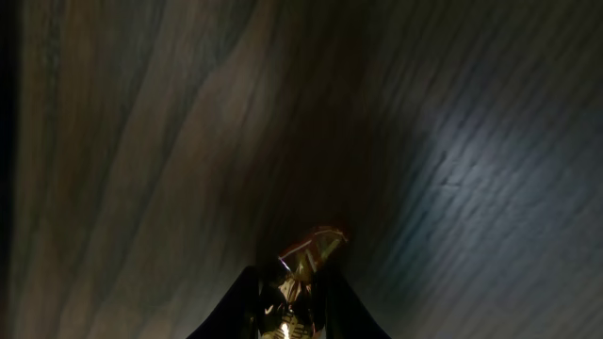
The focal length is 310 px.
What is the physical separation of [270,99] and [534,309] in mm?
102

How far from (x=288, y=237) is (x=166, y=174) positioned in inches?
1.74

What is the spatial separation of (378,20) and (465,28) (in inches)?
0.81

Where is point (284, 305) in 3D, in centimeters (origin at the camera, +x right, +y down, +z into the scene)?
(-0.4, 3.8, 8.8)

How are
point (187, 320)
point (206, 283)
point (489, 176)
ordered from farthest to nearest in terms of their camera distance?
point (206, 283) > point (489, 176) > point (187, 320)

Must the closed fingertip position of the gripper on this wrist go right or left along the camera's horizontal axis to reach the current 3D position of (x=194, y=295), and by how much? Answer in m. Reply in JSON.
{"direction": "left", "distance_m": 0.039}

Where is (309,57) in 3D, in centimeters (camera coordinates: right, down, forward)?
(0.3, -3.0, 8.0)

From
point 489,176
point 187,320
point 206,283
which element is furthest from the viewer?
point 206,283

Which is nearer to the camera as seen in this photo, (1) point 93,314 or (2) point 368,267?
(2) point 368,267

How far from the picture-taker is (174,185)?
0.327 ft

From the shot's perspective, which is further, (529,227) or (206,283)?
(206,283)

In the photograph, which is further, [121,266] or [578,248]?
[121,266]

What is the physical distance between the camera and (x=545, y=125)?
0.250 ft

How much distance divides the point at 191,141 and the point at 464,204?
81 mm

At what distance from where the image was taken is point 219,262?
10.7cm

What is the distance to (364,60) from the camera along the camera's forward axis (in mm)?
78

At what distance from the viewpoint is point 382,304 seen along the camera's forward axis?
2.76 inches

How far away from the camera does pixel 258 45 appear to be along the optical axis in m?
0.081

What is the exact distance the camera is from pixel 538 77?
73mm

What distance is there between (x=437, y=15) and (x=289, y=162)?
0.052 metres

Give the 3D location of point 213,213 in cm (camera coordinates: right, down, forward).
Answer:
(-2.8, 1.3, 10.1)

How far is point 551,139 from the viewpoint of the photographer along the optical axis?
3.04 inches

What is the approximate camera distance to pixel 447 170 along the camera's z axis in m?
0.084

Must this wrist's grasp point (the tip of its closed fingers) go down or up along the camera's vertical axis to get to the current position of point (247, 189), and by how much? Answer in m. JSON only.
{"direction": "up", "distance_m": 0.025}

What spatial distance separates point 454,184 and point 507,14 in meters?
0.042

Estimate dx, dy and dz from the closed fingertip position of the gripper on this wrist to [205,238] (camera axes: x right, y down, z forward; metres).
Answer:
(-0.032, -0.008, 0.005)

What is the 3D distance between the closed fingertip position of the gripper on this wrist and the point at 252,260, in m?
0.017
